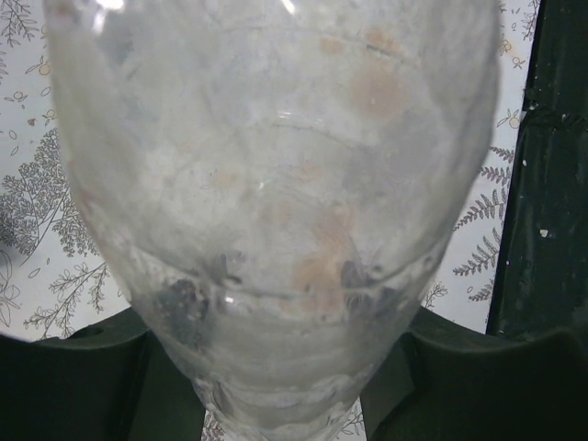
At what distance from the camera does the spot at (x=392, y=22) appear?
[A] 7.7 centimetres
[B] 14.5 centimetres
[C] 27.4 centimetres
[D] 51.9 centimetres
C
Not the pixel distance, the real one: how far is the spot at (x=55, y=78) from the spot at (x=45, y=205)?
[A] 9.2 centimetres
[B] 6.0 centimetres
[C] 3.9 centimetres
A
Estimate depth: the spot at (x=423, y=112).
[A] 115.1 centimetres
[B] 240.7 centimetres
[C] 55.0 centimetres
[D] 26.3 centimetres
D
